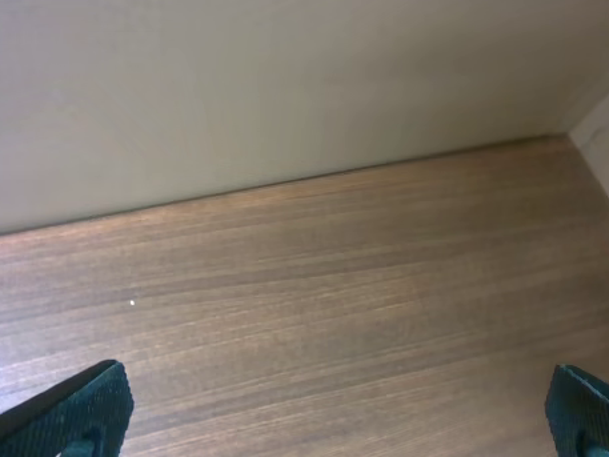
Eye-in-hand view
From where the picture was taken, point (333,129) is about 46.6 cm away.
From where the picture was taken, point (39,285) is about 46.1 cm away.
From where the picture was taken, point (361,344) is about 45.2 cm away.
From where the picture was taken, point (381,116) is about 46.7 cm away.
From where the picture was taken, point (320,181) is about 53.9 cm away.
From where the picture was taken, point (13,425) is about 6.8 cm away.
